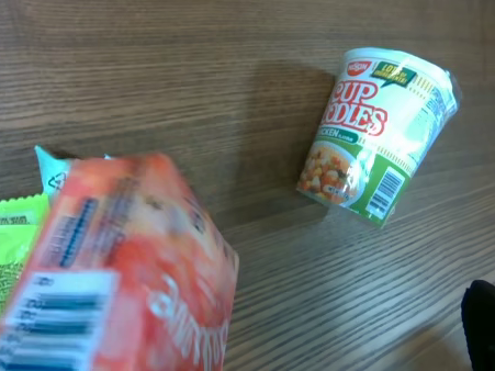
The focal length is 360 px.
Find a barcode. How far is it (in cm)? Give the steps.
Location: (382, 199)
Opposite edges: (374, 214), (397, 173)
Apparent span = √((397 - 374)² + (214 - 173)²) = 47 px
Real span ≈ 3.1 cm
Depth = focal length × real span / apparent span = 360 × 3.1 / 47 = 23.7 cm
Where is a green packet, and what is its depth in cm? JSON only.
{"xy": [19, 211], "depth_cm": 16.4}
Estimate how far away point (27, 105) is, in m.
0.20
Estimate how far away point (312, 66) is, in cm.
29.0
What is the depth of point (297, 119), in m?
0.28
